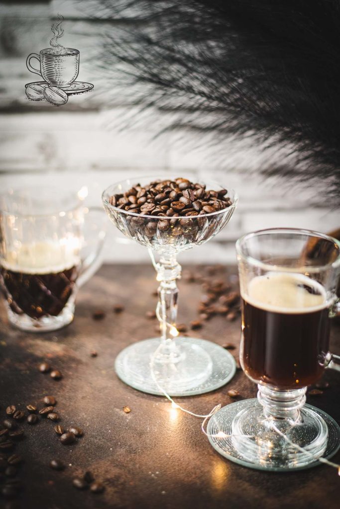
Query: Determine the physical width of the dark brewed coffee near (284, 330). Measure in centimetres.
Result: 5.8
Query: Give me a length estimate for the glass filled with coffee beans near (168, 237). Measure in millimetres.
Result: 170
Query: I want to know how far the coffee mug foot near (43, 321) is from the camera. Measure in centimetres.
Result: 77.4
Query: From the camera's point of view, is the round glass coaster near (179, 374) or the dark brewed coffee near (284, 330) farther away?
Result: round glass coaster
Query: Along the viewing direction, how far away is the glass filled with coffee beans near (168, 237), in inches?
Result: 25.6
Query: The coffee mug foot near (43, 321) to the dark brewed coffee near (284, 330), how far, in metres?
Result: 0.261
